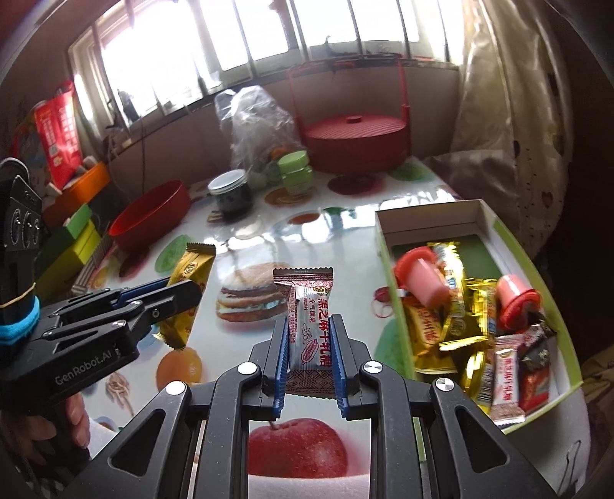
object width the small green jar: 52 mm
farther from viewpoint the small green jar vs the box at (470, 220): The small green jar
